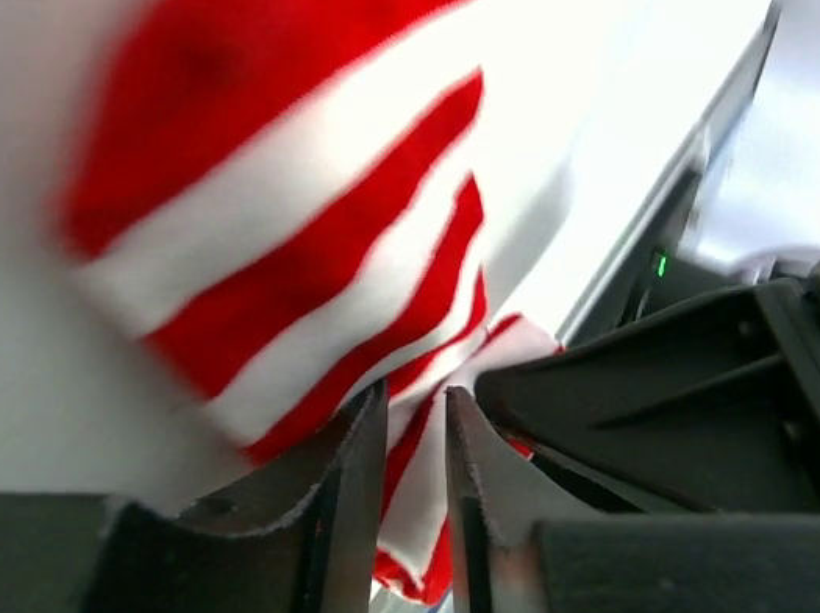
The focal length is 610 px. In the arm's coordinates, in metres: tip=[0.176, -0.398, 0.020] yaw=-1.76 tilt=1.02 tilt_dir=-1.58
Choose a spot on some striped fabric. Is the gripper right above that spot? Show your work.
Striped fabric: pixel (272, 205)
Where the gripper would land: (403, 392)
Error right in the picture ≈ -0.028 m
Error up in the picture ≈ 0.065 m
Picture right, in the arm's axes = (cos(yaw), sin(yaw)) = (cos(-1.76), sin(-1.76)) = (-0.188, -0.982)
Picture up, in the arm's axes = (-sin(yaw), cos(yaw)) = (0.982, -0.188)
Move = error right × picture right + error up × picture up = -0.028 × (-0.188, -0.982) + 0.065 × (0.982, -0.188) = (0.069, 0.015) m
Goal = tip + move = (0.176, -0.398) + (0.069, 0.015) = (0.245, -0.383) m
Length of the move = √(0.069² + 0.015²) = 0.071 m
Lined up (within 0.02 m)? 0.071 ≥ 0.02, so no
